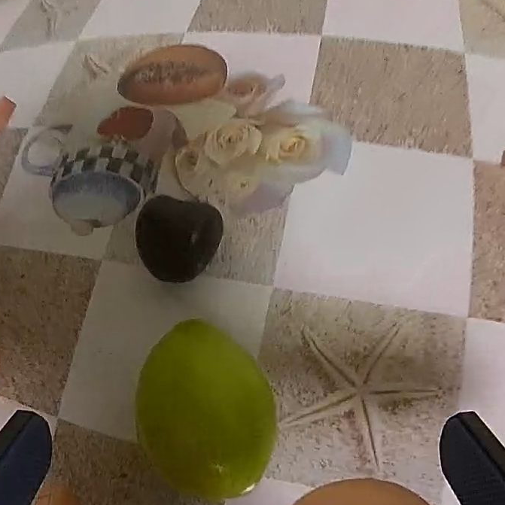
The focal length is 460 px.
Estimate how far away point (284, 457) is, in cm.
13.5
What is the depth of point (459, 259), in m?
0.144
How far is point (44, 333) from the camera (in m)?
0.165
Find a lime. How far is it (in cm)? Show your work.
Pixel: (205, 399)
Edges: (157, 343), (253, 485)
Apparent size = √((253 - 157)² + (485 - 343)²) = 171 px
True size ≈ 4.6 cm
Distance from the camera = focal length × true size / apparent size = 460 × 4.6 / 171 = 12.4 cm
